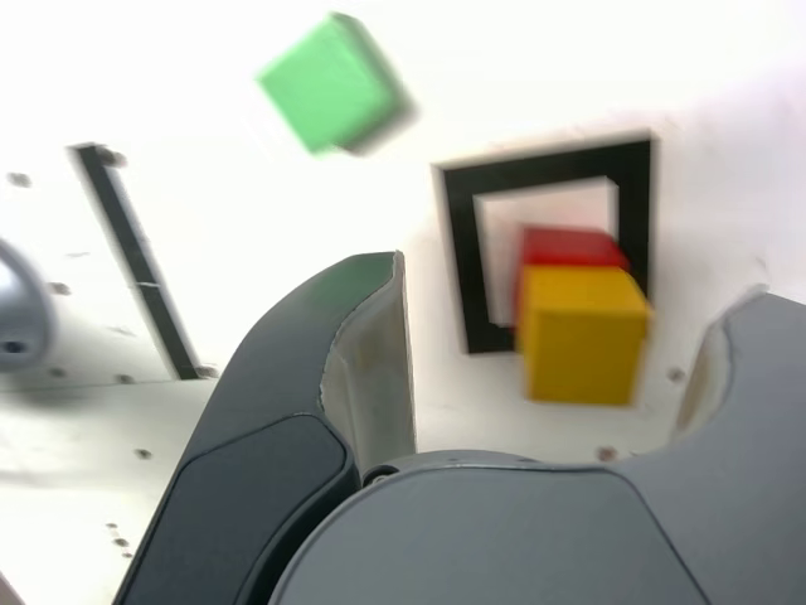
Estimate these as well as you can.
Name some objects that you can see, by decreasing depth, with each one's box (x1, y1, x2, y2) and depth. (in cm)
red cube: [514, 227, 630, 323]; 22.2 cm
green cube: [257, 14, 404, 151]; 18.8 cm
yellow cube: [519, 266, 651, 406]; 18.0 cm

